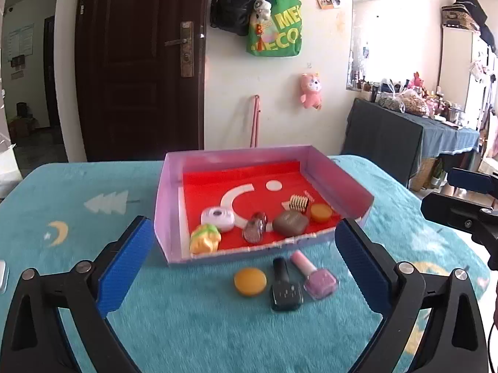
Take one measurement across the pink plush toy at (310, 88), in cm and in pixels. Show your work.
Actual size: about 21.3 cm
Edge pixels: (310, 73), (310, 107)
Apparent size = 107 - 73 = 34 px
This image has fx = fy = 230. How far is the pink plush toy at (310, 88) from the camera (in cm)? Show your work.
Distance = focal length * actual size / apparent size = 230 * 21.3 / 34 = 144.1 cm
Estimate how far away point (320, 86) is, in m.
1.38
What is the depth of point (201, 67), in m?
0.96
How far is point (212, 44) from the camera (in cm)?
119.1
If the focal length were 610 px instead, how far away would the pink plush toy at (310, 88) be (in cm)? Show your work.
Distance = focal length * actual size / apparent size = 610 * 21.3 / 34 = 382.1 cm
